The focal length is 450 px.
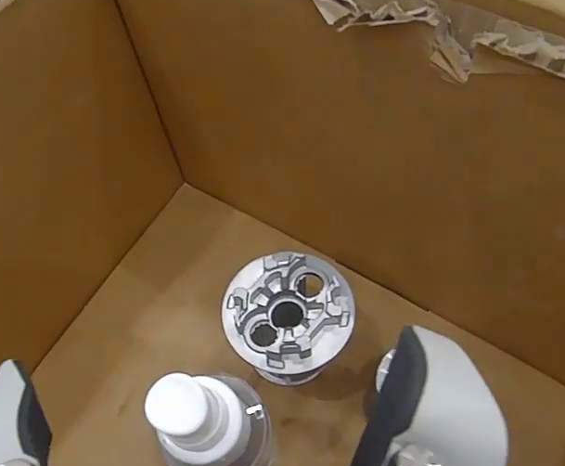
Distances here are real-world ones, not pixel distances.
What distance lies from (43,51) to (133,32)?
4.3 cm

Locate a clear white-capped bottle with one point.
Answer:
[203,434]

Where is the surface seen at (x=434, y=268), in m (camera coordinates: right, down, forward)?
(0.069, 0.019, 0.221)

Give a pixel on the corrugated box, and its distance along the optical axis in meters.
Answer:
[390, 165], 0.187 meters

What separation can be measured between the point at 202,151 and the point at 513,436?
0.219 metres

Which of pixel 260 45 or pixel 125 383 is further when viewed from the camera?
pixel 125 383

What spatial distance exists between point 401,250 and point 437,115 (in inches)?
3.20

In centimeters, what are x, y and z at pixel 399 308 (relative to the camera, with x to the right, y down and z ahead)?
(6.2, 4.5, 25.5)

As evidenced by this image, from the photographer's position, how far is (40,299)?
235 millimetres

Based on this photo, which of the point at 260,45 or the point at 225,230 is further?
the point at 225,230

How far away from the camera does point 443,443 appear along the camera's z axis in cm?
8.2

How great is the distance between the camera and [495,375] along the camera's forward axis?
0.233 metres

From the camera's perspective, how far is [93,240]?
0.254 metres

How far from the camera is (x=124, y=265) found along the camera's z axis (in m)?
0.283

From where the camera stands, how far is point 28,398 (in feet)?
0.307

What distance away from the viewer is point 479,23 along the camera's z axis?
0.442 feet

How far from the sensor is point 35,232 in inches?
8.55

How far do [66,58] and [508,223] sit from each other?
18.8 centimetres

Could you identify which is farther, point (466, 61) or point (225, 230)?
point (225, 230)
